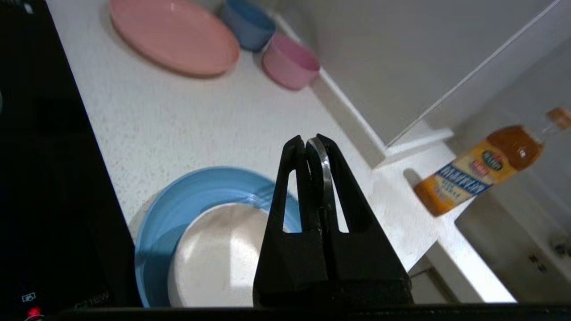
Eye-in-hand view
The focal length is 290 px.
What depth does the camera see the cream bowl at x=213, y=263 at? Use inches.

About 9.4in.

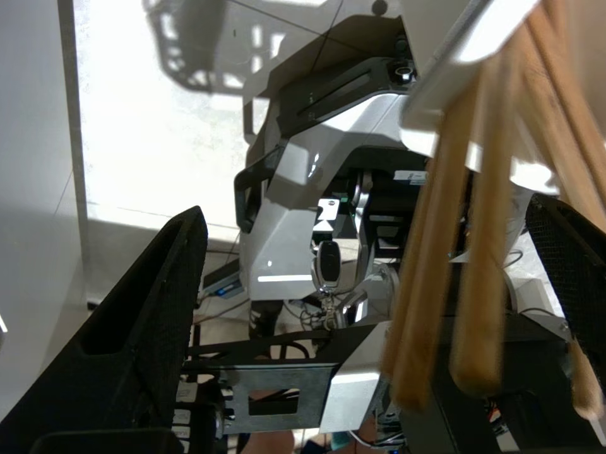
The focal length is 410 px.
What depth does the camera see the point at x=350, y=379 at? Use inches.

About 15.9in.

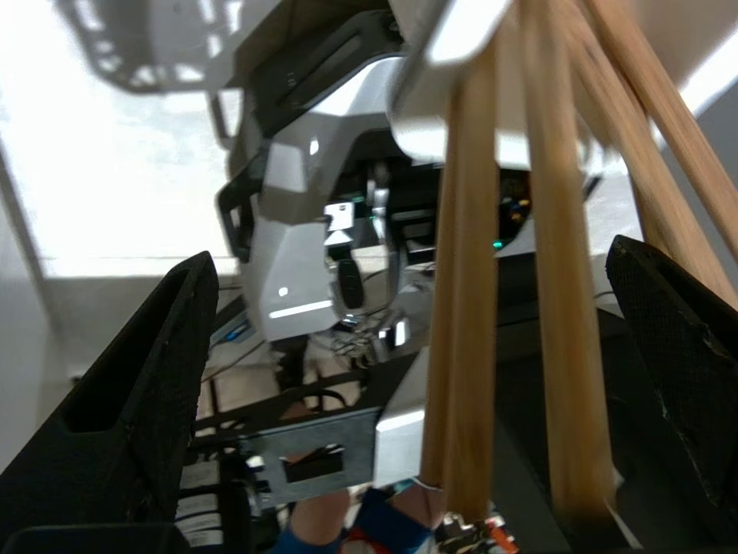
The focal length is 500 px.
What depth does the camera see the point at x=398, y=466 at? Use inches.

About 17.9in.

